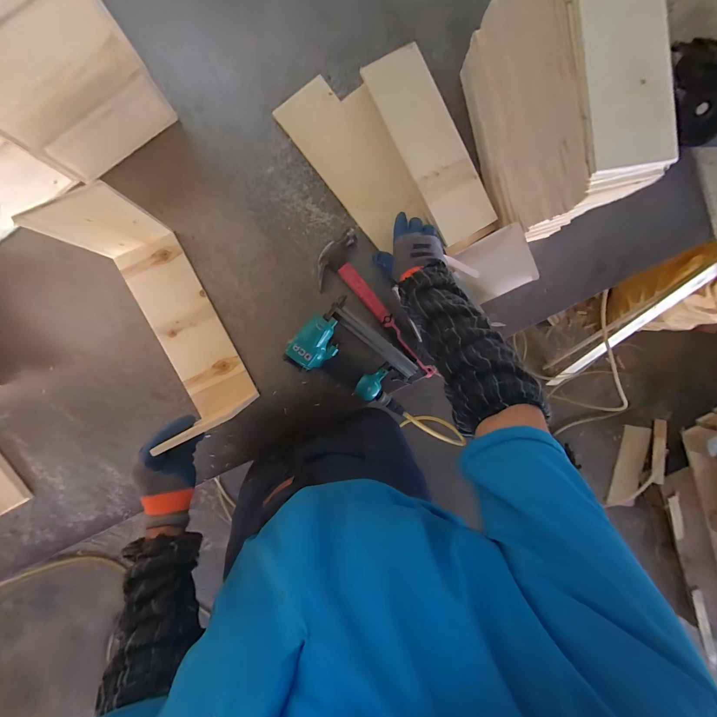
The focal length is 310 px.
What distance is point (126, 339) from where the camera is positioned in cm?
58.5

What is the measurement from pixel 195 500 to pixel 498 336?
1.52m

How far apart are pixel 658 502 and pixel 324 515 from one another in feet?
7.33

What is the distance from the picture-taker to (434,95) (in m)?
0.58

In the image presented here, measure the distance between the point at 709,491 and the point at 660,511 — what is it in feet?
0.83

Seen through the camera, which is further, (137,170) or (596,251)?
(596,251)

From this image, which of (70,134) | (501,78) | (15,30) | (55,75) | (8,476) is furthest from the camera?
(8,476)

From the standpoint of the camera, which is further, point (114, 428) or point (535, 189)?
point (114, 428)

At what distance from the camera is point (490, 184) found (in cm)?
62.6

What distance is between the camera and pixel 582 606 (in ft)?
0.62

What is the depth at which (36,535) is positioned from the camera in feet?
2.00

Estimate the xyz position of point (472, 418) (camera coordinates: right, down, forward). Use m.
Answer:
(0.147, 0.077, 0.404)

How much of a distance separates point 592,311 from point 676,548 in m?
1.49

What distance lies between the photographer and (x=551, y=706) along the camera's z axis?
0.16 metres

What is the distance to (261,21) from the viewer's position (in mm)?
576

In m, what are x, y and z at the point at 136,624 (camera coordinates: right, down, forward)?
(-0.267, 0.319, 0.374)

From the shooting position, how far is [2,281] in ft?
1.84

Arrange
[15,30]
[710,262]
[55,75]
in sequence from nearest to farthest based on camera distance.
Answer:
[15,30] → [55,75] → [710,262]

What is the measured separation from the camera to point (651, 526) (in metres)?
1.72

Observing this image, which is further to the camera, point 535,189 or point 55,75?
point 535,189

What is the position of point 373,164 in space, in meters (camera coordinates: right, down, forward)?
(0.028, -0.378, 0.609)

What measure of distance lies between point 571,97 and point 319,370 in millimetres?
569

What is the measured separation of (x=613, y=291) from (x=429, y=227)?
4.691 feet
